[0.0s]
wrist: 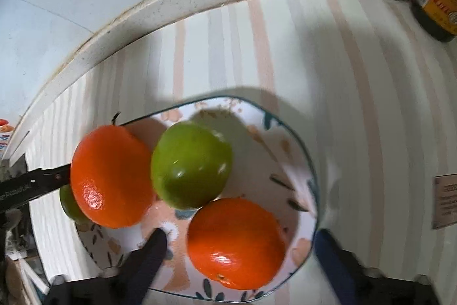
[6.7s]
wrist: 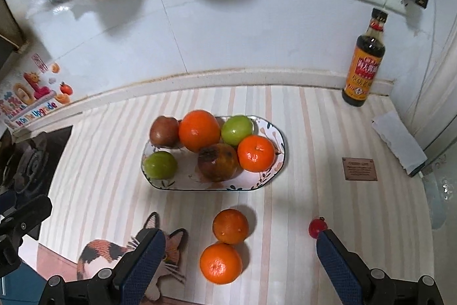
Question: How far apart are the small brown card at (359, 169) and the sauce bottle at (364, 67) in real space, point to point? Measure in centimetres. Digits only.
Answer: 20.9

